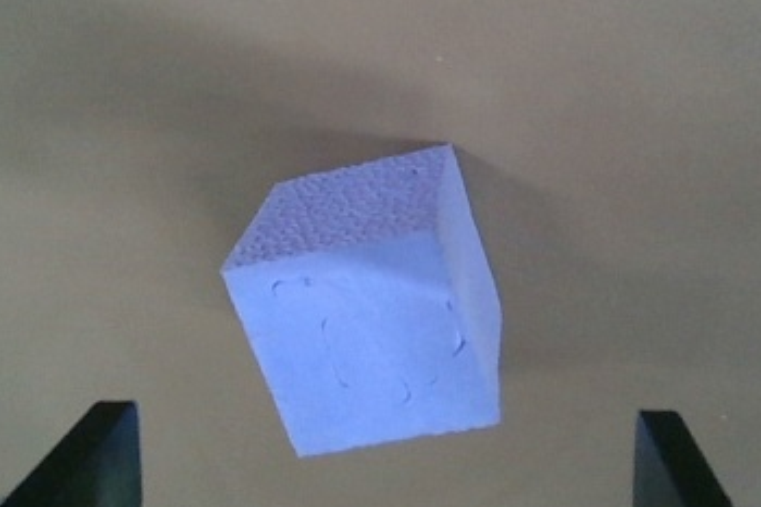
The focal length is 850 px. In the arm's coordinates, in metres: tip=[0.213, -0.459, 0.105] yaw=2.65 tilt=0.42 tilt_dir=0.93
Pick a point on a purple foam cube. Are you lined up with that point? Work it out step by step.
Purple foam cube: pixel (370, 303)
Spot straight below the gripper: (413, 275)
Error right in the picture ≈ -0.012 m
Error up in the picture ≈ -0.009 m
Picture right, in the arm's axes = (cos(yaw), sin(yaw)) = (cos(2.65), sin(2.65)) = (-0.882, 0.472)
Picture up, in the arm's axes = (-sin(yaw), cos(yaw)) = (-0.472, -0.882)
Move = error right × picture right + error up × picture up = -0.012 × (-0.882, 0.472) + (-0.009) × (-0.472, -0.882) = (0.015, 0.002) m
Goal = tip + move = (0.213, -0.459) + (0.015, 0.002) = (0.228, -0.457) m
Distance to move = √(0.015² + 0.002²) = 0.015 m
Lined up (within 0.02 m)? 0.015 < 0.02, so yes
